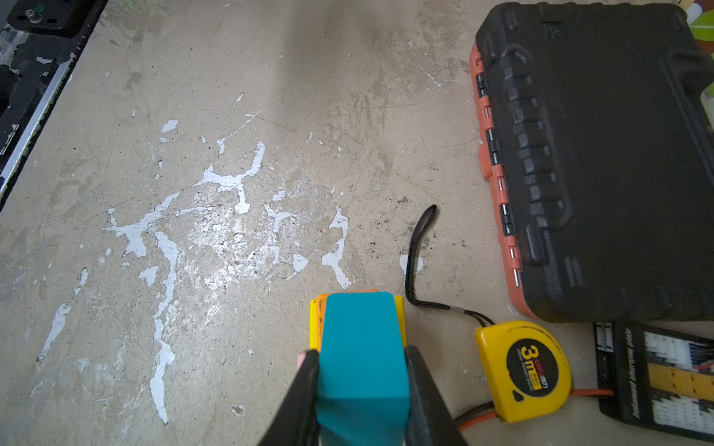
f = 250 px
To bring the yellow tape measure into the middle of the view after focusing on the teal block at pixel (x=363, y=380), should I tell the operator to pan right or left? Right.
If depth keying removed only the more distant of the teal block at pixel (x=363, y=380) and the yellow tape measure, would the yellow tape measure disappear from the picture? Yes.
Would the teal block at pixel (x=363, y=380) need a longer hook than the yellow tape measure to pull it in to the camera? No.
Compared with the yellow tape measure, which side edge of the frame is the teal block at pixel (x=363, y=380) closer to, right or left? Left.
